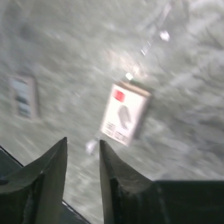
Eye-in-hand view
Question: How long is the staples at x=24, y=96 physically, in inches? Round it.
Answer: approx. 2 inches

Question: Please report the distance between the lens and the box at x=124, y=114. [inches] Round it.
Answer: approx. 7 inches

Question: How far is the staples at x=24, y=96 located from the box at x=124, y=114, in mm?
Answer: approx. 129 millimeters

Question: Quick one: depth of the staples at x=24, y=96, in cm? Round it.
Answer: approx. 25 centimeters

